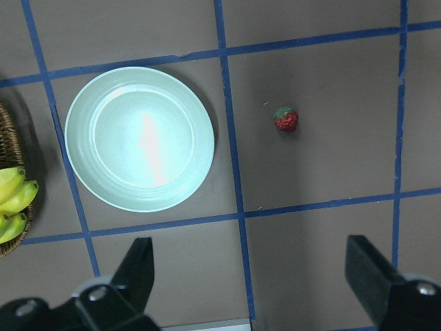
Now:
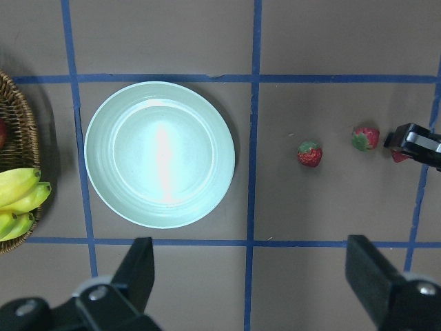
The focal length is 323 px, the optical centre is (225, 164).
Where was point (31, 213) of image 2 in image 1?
[22, 213]
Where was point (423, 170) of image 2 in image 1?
[399, 121]
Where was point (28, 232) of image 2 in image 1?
[23, 233]
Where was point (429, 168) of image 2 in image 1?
[404, 118]
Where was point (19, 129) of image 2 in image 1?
[0, 133]
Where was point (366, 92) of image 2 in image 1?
[332, 52]
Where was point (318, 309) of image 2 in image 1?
[316, 270]
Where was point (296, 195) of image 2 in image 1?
[279, 162]
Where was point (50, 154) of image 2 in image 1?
[34, 155]
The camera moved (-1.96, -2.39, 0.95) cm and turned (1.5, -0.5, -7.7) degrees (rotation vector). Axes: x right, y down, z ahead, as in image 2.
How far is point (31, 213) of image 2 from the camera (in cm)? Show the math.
Same point in image 1: (22, 213)
Lens distortion: small
With the camera's turn undone = (22, 213) rotated by (-1.5, 0.5, 7.7) degrees = (20, 194)
Disparity in y = 194 - 213 = -19 px
Pixels from centre = 194 - 164 = 30 px
Depth = (focal length * move down - pixels from centre * move ahead) / disparity = (323 * (-2.39) - 30 * 0.95) / (-19) = (-771.97 - 28.5) / (-19) = -800.47 / (-19) = 42.1 cm
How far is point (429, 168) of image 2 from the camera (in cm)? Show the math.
Same point in image 1: (404, 118)
Lens distortion: small
With the camera's turn undone = (404, 118) rotated by (-1.5, 0.5, 7.7) degrees = (411, 151)
Disparity in x = 411 - 429 = -18 px
Pixels from centre = 411 - 225 = 186 px
Depth = (focal length * move right - pixels from centre * move ahead) / disparity = (323 * (-1.96) - 186 * 0.95) / (-18) = (-633.08 - 176.7) / (-18) = -809.78 / (-18) = 45.0 cm
